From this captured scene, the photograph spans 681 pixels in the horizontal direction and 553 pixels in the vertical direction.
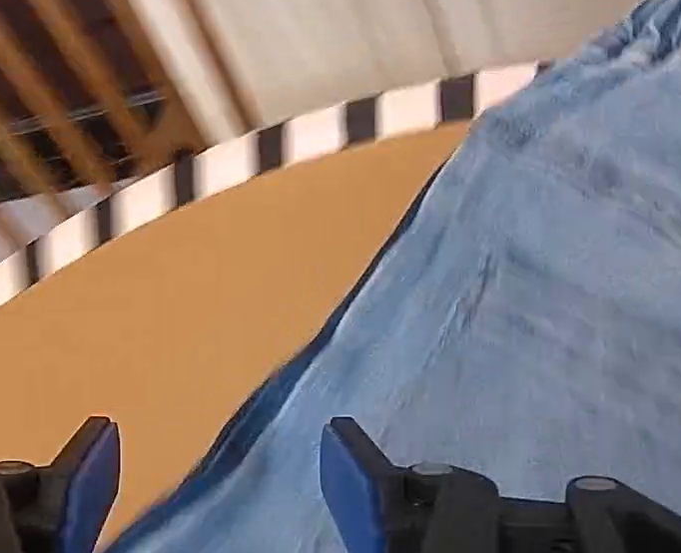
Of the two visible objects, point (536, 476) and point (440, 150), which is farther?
point (440, 150)

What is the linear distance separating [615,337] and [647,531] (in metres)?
0.125

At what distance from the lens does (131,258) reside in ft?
1.004

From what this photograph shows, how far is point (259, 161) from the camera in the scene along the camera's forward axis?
31.0cm

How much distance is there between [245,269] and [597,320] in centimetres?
13.2

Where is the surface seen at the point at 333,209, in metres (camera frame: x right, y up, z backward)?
(-0.003, 0.025, -0.278)

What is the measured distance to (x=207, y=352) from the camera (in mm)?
262

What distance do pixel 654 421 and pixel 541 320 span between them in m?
0.047

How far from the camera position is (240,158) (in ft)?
1.035

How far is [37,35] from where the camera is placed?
5.260 ft

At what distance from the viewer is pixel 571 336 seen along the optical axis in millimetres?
207

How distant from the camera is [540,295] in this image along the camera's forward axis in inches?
8.63

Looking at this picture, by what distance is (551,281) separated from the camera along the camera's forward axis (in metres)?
0.221

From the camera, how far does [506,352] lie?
0.699 ft

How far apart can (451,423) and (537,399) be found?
0.025 meters

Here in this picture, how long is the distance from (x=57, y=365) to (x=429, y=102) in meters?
0.184

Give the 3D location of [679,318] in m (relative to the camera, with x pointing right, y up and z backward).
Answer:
(0.096, -0.012, -0.196)

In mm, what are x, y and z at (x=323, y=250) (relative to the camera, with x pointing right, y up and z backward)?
(-6, 9, -269)

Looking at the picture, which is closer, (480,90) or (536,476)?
(536,476)

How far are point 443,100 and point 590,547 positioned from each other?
9.22 inches
